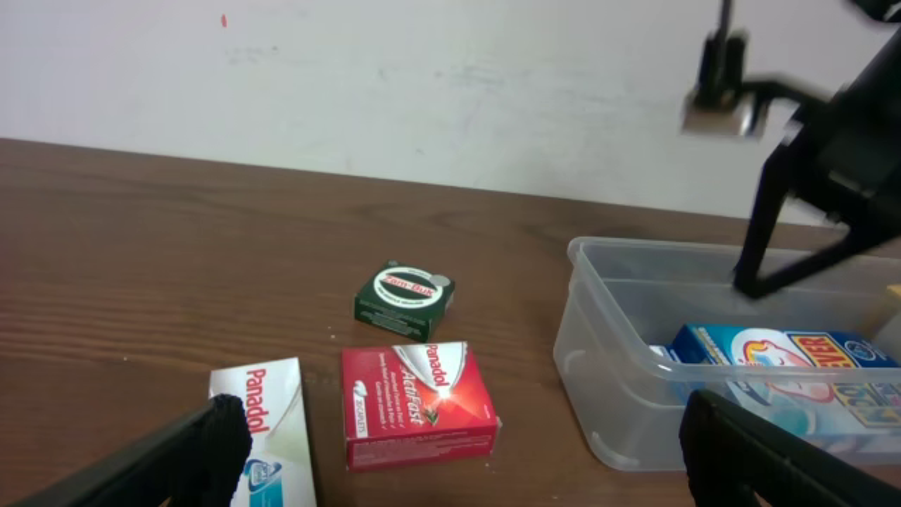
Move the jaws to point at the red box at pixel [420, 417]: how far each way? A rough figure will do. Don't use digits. left: two centimetres; down: thirteen centimetres
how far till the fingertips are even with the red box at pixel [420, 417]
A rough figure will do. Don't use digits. twelve centimetres
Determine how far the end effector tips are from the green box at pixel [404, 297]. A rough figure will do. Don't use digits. twenty-seven centimetres
